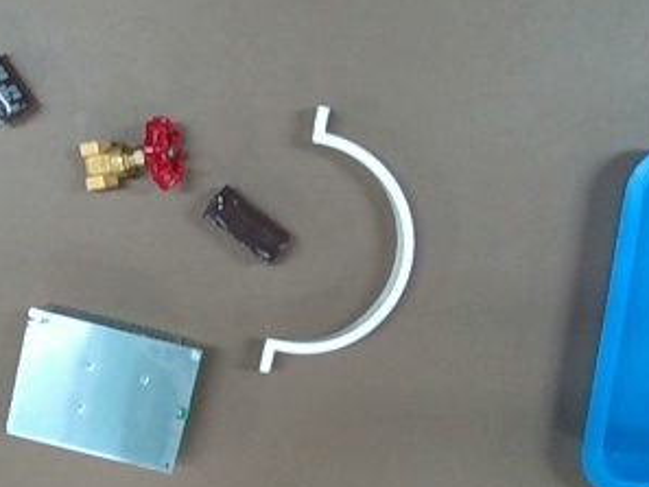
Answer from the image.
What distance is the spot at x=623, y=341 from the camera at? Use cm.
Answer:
67.2 cm
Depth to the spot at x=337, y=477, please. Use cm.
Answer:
66.4 cm
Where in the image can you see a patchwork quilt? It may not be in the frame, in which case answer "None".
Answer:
None
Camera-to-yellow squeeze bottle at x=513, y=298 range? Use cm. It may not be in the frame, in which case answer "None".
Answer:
None
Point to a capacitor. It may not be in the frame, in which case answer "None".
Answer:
x=245, y=221
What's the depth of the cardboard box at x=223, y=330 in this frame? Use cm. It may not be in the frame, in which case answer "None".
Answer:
None
